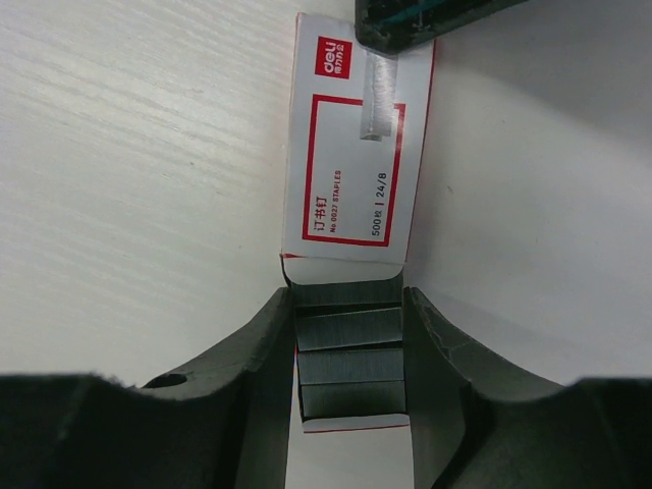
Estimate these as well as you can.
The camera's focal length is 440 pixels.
Which of these two is further from the camera: point (387, 122), point (308, 383)?
[1] point (308, 383) [2] point (387, 122)
1
Along the viewing direction, how far away is point (301, 340)?
[1] 9.1 cm [2] 14.5 cm
2
Find the real distance, not the image one, between point (436, 138) and point (626, 105).
[1] 3.8 cm [2] 6.0 cm
2
Which sits in front relative to the camera, point (626, 105) or point (590, 286)?
[1] point (590, 286) [2] point (626, 105)
2
If I'm looking through this camera, how far away is point (351, 314)?
[1] 14.3 cm [2] 4.3 cm [3] 7.9 cm [4] 2.4 cm
1
What is the depth value of point (436, 138)?
[1] 13.6 cm [2] 7.4 cm
1
How far is it from point (308, 383) over to point (351, 314)?
[1] 2.8 cm [2] 4.6 cm [3] 12.4 cm [4] 7.5 cm
1
Q: distance between point (590, 286) and point (387, 122)?
[1] 9.9 cm [2] 21.7 cm [3] 4.5 cm
1
